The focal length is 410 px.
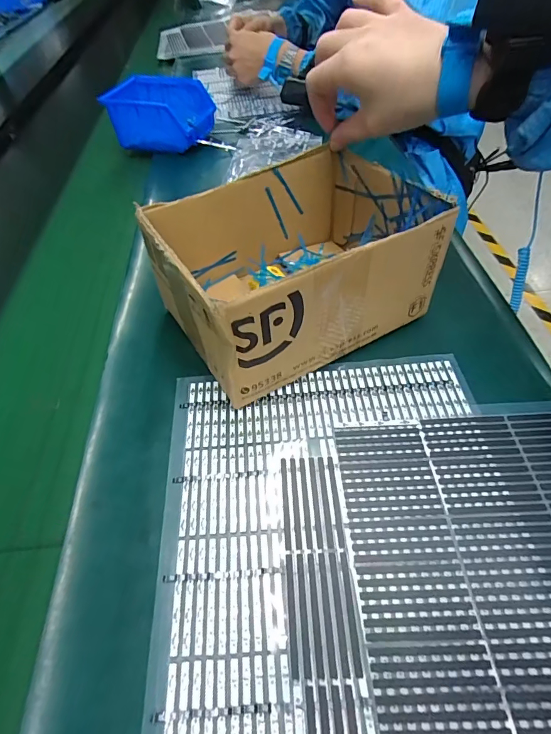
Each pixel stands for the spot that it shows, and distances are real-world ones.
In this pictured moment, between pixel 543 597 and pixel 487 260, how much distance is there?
1508mm

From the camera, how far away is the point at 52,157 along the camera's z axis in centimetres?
181.1

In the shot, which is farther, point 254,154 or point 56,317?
point 56,317

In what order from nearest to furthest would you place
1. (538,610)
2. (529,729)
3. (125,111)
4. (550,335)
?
(529,729)
(538,610)
(125,111)
(550,335)

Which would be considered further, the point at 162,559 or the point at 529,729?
the point at 162,559

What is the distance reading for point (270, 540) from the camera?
0.25 metres

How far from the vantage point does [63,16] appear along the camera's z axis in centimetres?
194.3

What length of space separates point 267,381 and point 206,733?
0.660 ft

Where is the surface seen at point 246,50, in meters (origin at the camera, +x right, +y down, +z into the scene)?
(-0.050, -0.549, 0.705)

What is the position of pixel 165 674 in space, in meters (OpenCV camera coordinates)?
(-0.057, 0.161, 0.209)

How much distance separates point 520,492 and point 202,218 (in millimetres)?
317

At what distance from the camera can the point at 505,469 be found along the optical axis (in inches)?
10.81

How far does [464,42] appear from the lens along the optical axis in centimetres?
26.0

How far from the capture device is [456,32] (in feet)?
0.85

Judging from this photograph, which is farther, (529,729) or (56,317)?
(56,317)

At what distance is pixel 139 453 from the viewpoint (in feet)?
0.96

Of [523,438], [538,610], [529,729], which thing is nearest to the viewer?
[529,729]

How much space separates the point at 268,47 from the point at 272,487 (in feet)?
2.44

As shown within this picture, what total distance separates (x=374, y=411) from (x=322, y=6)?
1042 millimetres

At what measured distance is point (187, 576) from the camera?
23.9 centimetres

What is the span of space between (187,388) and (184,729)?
0.690 ft

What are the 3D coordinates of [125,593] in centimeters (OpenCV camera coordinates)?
(-8.7, 13.2, 23.3)

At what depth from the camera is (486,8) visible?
23.8 centimetres
